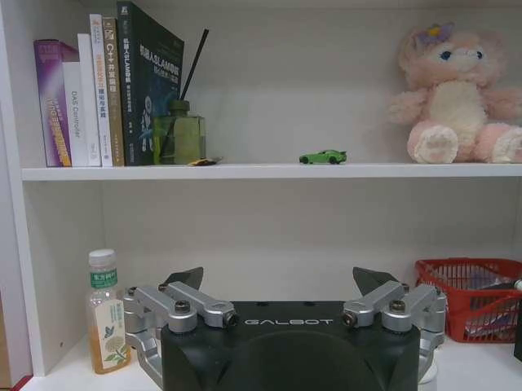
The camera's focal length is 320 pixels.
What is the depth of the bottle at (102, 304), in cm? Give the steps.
Physical size ≈ 20.8 cm
Edges: (95, 250), (112, 371)
Size in the image = √((112 − 95)² + (371 − 250)²) = 122 px
Distance from the camera = focal length × physical size ÷ size in the image = 320 × 20.8 ÷ 122 = 54.6 cm
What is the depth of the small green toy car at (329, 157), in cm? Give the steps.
Physical size ≈ 7.8 cm
Edges: (300, 157), (346, 157)
Size in the image = 346 − 300 = 46 px
Distance from the camera = focal length × physical size ÷ size in the image = 320 × 7.8 ÷ 46 = 54.3 cm
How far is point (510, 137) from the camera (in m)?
0.50
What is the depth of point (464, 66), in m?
0.58
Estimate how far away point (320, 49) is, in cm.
68.3
